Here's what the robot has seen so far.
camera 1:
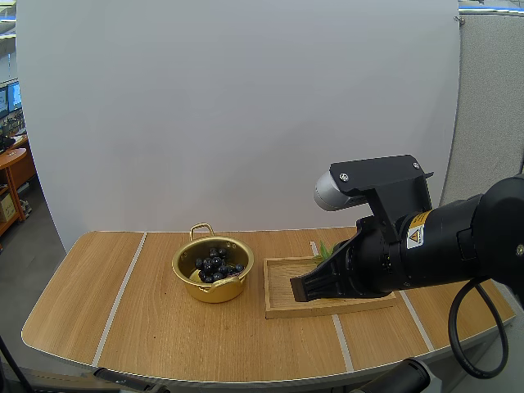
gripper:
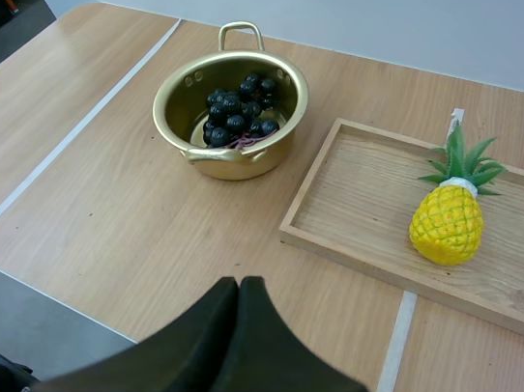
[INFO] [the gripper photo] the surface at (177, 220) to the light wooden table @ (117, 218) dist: 6.8 cm
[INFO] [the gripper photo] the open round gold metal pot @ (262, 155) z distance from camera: 37.1 cm
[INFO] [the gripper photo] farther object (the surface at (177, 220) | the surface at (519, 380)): the surface at (177, 220)
